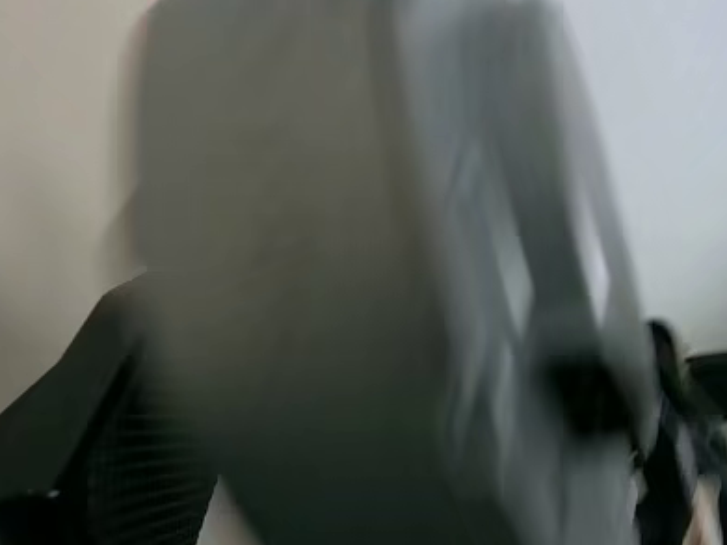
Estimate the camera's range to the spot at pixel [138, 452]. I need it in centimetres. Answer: 7.4
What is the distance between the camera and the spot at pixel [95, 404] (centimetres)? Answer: 7.0
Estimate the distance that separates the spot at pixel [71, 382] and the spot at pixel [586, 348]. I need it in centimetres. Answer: 5.1
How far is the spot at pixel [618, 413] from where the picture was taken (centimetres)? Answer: 8.1
